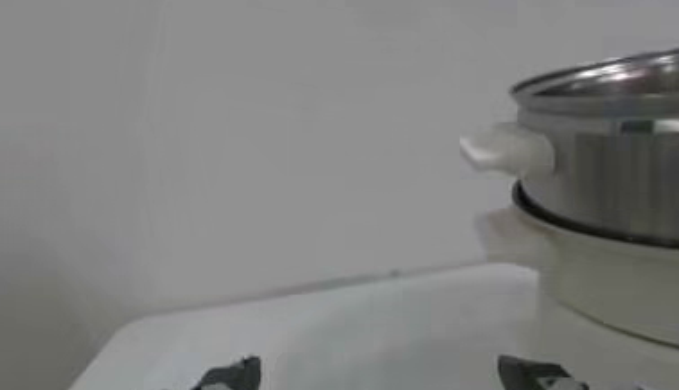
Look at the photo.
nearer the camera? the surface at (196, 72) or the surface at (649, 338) the surface at (649, 338)
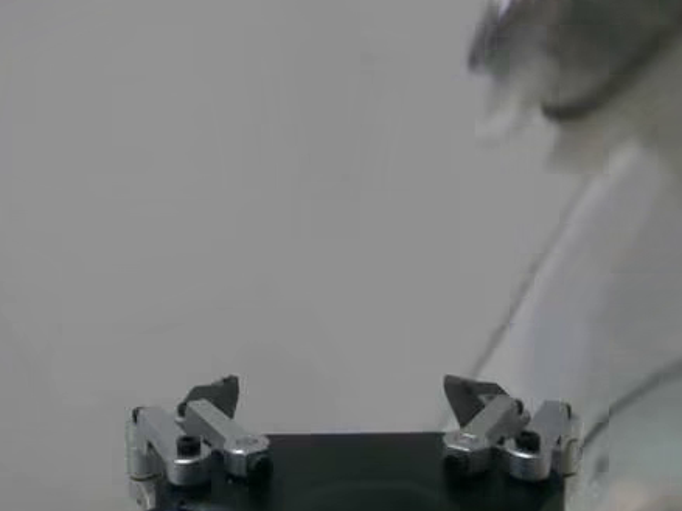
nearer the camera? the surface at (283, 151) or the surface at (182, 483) the surface at (182, 483)
